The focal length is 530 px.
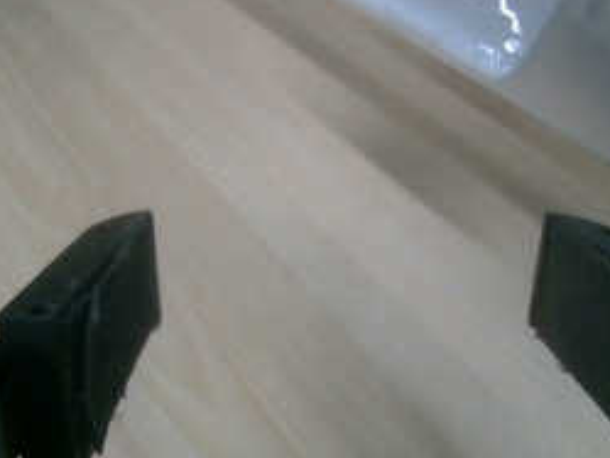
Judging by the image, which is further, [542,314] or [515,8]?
[515,8]

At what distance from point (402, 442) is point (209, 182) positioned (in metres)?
0.113

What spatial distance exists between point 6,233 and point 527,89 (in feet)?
0.693

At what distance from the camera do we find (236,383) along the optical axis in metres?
0.168

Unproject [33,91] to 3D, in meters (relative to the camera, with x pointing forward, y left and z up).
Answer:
(0.237, 0.124, 0.063)

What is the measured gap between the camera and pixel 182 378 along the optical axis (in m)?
0.170

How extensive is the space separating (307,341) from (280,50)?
13.1 cm

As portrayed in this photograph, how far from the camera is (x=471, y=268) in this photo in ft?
0.583

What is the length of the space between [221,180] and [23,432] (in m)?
0.142

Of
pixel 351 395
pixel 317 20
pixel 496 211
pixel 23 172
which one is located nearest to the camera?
pixel 351 395

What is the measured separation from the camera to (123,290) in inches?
3.28

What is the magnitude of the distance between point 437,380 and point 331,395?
32mm

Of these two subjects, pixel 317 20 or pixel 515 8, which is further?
pixel 317 20

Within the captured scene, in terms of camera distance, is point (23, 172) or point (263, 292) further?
point (23, 172)

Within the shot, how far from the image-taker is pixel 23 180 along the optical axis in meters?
0.214

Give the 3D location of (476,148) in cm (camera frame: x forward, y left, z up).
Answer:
(19.9, -6.4, 3.0)

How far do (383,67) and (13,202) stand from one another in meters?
0.160

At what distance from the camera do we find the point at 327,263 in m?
0.184

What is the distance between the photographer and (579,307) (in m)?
0.089

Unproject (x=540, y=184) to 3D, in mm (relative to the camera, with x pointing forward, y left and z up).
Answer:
(189, -83, 16)

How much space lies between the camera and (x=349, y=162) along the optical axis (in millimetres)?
201

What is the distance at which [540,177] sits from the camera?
19.0 cm

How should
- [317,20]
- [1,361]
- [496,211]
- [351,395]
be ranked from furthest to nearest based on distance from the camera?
[317,20], [496,211], [351,395], [1,361]
